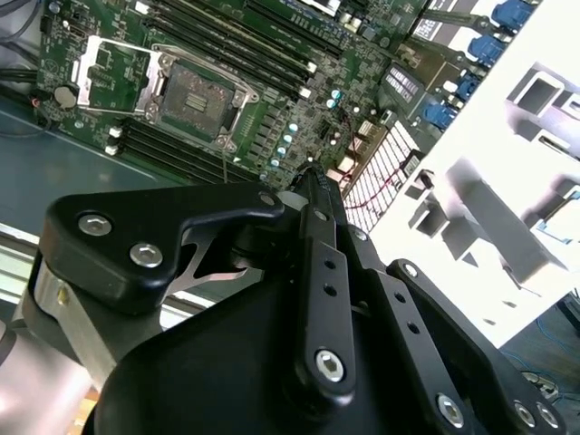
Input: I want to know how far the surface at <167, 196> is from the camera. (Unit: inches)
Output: It's about 3.8 in away.
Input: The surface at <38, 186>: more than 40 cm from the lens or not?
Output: no
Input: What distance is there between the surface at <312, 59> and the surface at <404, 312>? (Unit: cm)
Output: approx 27.6 cm
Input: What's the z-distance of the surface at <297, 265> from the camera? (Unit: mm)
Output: About 96 mm from the camera.
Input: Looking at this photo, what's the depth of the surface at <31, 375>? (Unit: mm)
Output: About 384 mm from the camera.
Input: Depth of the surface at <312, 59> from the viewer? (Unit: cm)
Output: Somewhere near 31.4 cm.
